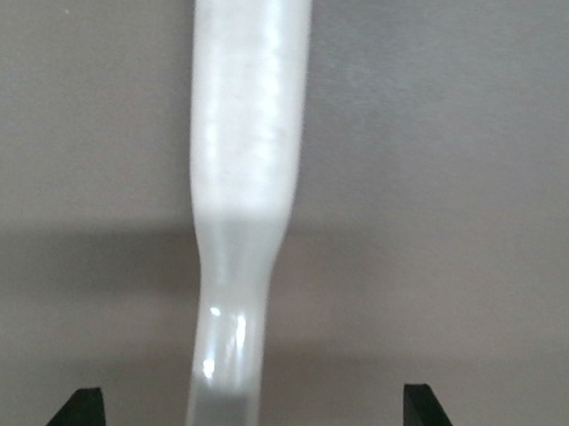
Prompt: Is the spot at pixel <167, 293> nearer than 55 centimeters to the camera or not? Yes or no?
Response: Yes.

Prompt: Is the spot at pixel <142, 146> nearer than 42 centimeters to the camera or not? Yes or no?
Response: Yes.

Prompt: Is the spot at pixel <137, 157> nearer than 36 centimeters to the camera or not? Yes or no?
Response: Yes.

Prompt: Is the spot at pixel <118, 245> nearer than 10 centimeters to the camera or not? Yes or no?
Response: No.

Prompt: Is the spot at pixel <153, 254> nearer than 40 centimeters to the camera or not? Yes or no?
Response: Yes.

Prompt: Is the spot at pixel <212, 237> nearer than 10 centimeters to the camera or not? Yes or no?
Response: No.

